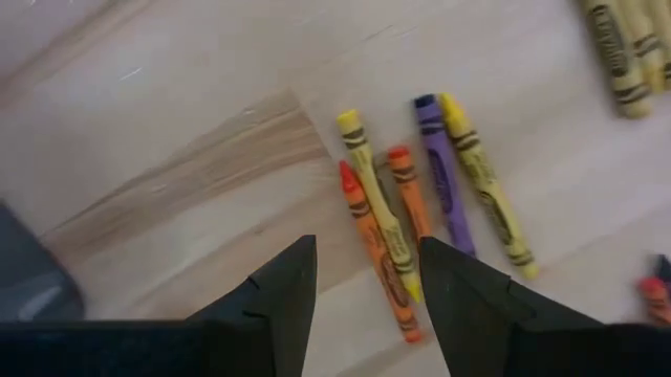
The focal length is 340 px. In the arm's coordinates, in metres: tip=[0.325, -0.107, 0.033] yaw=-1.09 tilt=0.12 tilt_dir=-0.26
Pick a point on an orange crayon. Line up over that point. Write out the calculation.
Orange crayon: pixel (367, 223)
Where the gripper would land: (356, 215)
Offset right in the image ≈ 0.005 m
Offset up in the image ≈ -0.004 m
Image right, in the arm's axes = (cos(yaw), sin(yaw)) = (cos(-1.09), sin(-1.09)) = (0.462, -0.887)
Image up, in the arm's axes = (-sin(yaw), cos(yaw)) = (0.887, 0.462)
Move = offset right · image right + offset up · image up = 0.005 · (0.462, -0.887) + (-0.004) · (0.887, 0.462) = (-0.001, -0.006) m
Goal = tip + move = (0.325, -0.107) + (-0.001, -0.006) = (0.324, -0.113) m
Length of the move = √((-0.001)² + (-0.006)²) = 0.006 m
Already lined up (within 0.02 m)? 0.006 < 0.02, so yes
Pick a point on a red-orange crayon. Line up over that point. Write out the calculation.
Red-orange crayon: pixel (651, 286)
Where the gripper would land: (356, 215)
Offset right in the image ≈ 0.142 m
Offset up in the image ≈ -0.038 m
Image right, in the arm's axes = (cos(yaw), sin(yaw)) = (cos(-1.09), sin(-1.09)) = (0.462, -0.887)
Image up, in the arm's axes = (-sin(yaw), cos(yaw)) = (0.887, 0.462)
Move = offset right · image right + offset up · image up = 0.142 · (0.462, -0.887) + (-0.038) · (0.887, 0.462) = (0.032, -0.144) m
Goal = tip + move = (0.325, -0.107) + (0.032, -0.144) = (0.357, -0.251) m
Length of the move = √(0.032² + (-0.144)²) = 0.148 m
Already lined up (within 0.02 m)? 0.148 ≥ 0.02, so no
